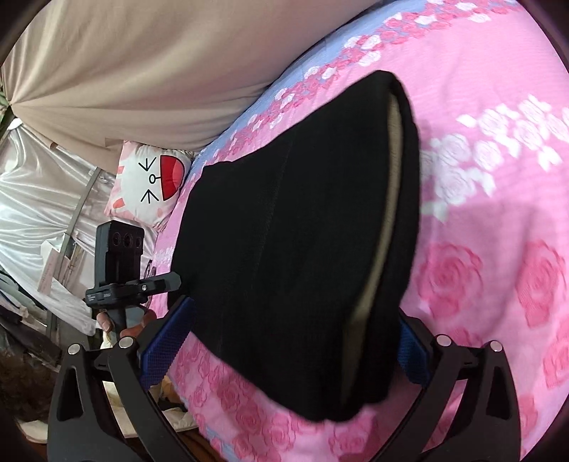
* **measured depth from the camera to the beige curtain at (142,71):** 321mm
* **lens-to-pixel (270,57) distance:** 331mm
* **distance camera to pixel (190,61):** 303mm
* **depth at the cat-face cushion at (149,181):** 761mm
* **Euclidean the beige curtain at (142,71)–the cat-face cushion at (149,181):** 520mm
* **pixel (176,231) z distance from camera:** 625mm
